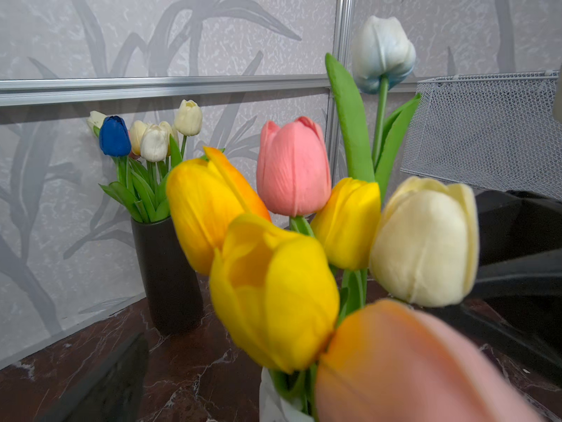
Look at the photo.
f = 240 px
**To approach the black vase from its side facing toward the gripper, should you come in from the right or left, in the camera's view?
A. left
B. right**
B

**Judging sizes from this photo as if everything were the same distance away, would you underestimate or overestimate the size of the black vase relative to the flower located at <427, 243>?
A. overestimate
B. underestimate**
B

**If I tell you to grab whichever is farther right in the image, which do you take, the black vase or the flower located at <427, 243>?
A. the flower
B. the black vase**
A

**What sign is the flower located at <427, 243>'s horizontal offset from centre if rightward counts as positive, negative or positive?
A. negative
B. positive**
B

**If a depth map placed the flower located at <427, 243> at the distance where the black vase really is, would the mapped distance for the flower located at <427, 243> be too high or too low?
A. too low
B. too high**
B

